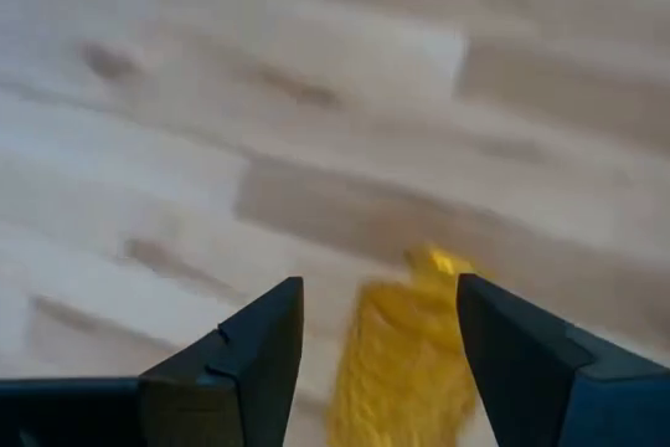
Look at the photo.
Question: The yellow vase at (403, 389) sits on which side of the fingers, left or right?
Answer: Right.

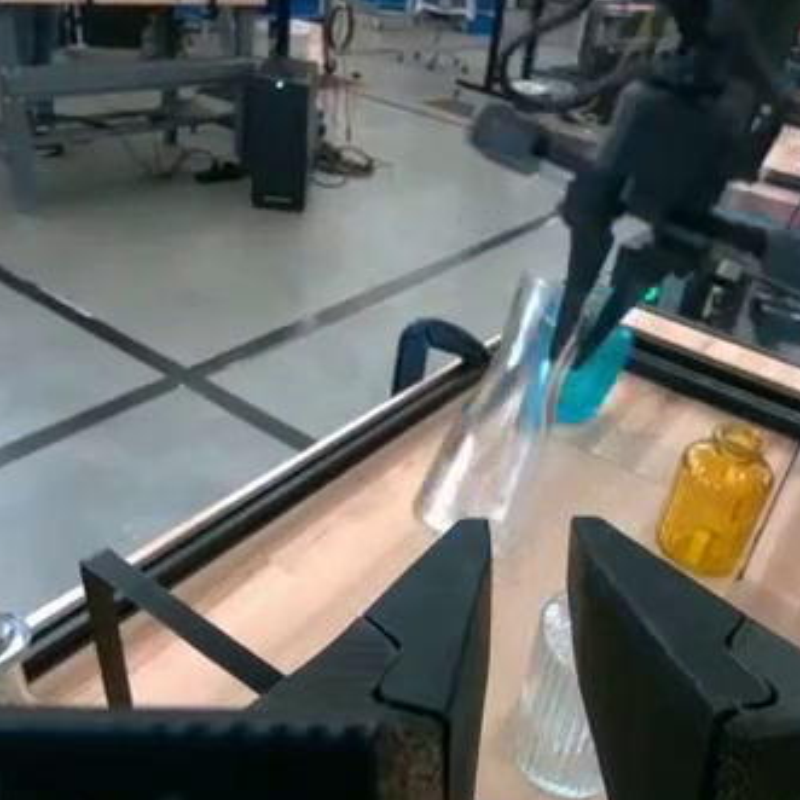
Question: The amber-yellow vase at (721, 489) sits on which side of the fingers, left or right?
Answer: Right.

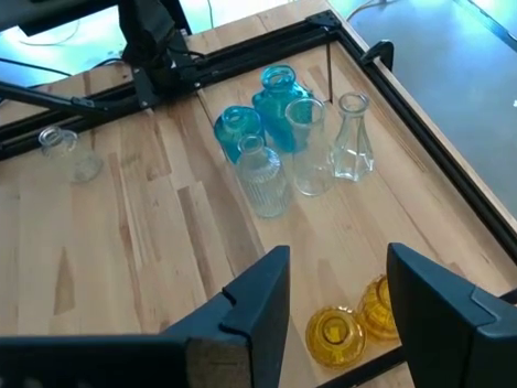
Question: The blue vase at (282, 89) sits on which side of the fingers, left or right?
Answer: Left.

